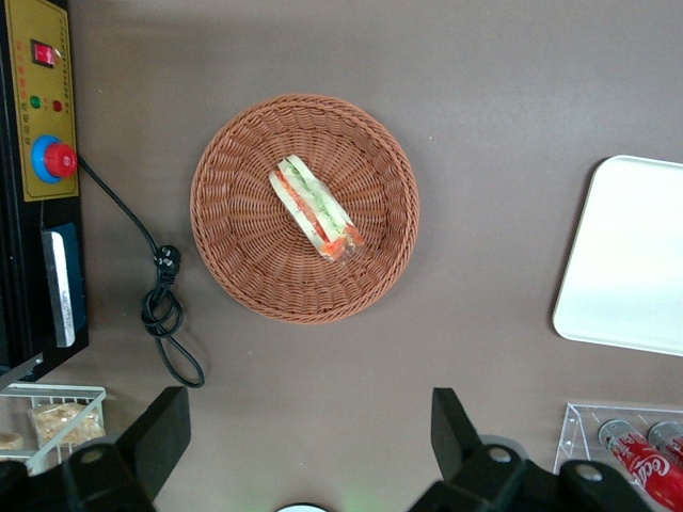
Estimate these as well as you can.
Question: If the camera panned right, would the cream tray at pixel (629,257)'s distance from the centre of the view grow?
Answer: No

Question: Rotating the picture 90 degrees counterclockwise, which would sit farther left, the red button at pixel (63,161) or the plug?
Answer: The red button

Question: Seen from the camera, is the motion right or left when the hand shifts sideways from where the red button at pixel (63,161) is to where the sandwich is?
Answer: Right

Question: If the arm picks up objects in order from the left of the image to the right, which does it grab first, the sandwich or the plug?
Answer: The plug

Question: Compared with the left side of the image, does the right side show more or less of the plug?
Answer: Less

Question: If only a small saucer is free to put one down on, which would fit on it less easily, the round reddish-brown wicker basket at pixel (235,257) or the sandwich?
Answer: The round reddish-brown wicker basket

